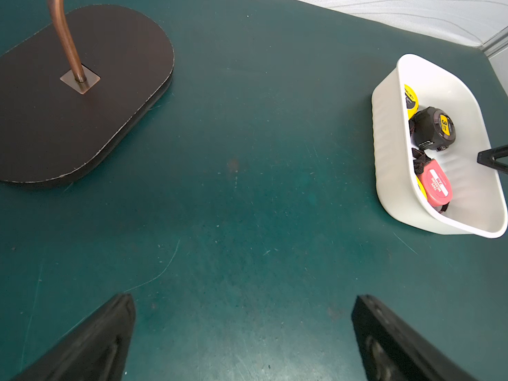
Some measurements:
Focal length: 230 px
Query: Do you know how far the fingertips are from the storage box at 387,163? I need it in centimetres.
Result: 29.2 centimetres
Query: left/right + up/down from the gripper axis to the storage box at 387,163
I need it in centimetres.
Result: 18.8 centimetres to the right, 3.5 centimetres down
